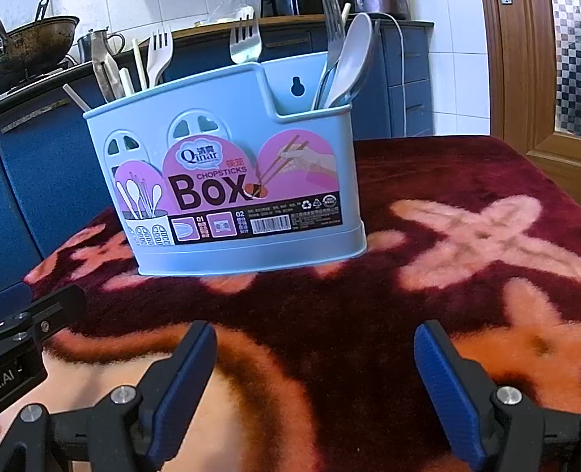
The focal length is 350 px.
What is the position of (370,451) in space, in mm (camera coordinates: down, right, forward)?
(81, 29, 110)

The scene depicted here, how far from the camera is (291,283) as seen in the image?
0.219m

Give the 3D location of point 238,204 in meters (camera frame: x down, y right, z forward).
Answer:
(-0.021, -0.034, 0.227)

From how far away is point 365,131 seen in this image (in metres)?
1.176

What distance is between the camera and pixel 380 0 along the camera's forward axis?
1153mm

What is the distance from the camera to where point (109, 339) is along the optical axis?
0.195 metres

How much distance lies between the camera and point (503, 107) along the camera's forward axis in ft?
4.011

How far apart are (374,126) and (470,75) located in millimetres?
578

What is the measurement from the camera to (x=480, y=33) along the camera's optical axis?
44.52 inches

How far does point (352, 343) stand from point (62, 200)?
0.657 m

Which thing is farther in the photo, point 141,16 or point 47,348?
point 141,16

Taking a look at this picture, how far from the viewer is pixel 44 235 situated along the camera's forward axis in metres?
0.573

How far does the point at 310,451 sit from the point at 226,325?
92 mm

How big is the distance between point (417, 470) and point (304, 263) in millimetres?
164

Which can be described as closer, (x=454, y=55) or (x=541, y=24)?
(x=541, y=24)

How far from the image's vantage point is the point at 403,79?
125.7cm

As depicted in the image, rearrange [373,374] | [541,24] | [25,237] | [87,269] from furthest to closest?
[541,24] > [25,237] > [87,269] > [373,374]

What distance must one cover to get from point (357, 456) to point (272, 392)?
5.0cm

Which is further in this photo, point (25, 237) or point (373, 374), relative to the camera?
point (25, 237)

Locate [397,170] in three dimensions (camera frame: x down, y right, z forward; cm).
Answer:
(-7.3, 11.8, 36.8)

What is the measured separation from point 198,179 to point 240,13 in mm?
1028

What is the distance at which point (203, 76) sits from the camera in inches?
7.38

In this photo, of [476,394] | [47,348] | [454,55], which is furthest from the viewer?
[454,55]
